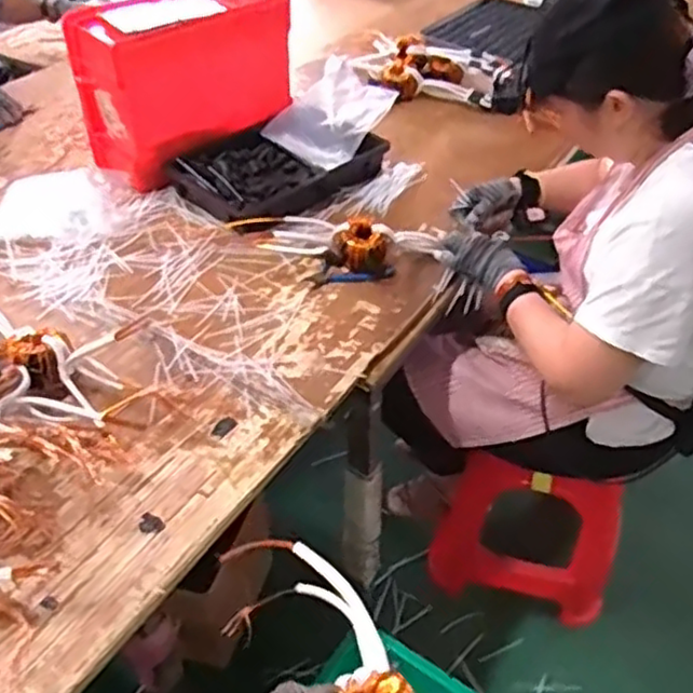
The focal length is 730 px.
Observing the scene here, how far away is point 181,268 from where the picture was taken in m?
1.212

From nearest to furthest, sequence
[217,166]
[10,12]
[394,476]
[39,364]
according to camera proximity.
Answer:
1. [39,364]
2. [217,166]
3. [394,476]
4. [10,12]

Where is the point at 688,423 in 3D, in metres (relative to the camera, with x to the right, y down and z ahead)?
(0.536, 0.121, 1.125)

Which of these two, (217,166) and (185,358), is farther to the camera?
(217,166)

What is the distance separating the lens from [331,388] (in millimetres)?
1028

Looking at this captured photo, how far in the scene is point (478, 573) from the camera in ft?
4.941

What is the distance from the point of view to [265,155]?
1.442m

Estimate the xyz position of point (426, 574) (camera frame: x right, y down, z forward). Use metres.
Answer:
(0.174, 0.491, 1.579)

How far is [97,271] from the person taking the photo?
1.198 meters

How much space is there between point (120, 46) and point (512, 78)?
643mm

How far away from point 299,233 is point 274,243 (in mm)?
49

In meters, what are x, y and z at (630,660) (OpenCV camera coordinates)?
(0.574, 0.632, 1.464)

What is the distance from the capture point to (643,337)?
36.45 inches

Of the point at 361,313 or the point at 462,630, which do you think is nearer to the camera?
the point at 361,313

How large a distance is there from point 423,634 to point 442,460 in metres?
0.377

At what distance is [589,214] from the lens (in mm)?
1127

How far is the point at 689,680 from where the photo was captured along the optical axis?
144.3 centimetres

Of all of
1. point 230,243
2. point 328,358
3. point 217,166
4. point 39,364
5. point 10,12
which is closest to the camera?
point 39,364

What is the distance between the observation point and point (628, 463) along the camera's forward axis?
1.184 m

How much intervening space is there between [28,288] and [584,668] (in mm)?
1236

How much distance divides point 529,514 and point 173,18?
1273 mm

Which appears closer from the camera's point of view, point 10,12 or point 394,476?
point 394,476

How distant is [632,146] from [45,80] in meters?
1.383
